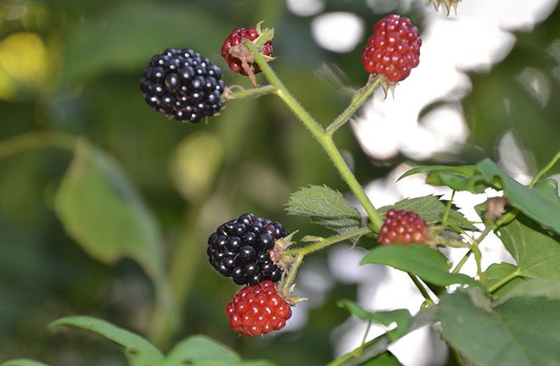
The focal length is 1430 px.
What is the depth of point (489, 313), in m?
0.27
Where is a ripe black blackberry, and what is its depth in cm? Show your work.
Location: (182, 85)
Edges: (144, 71), (221, 101)
Apparent size = sqrt((221 - 144)^2 + (101 - 71)^2) = 83 px
True size: about 1.8 cm
Distance from the camera = focal length * true size / apparent size = 1430 * 1.8 / 83 = 31.0 cm
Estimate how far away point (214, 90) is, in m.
0.31
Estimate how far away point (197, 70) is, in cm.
31.8
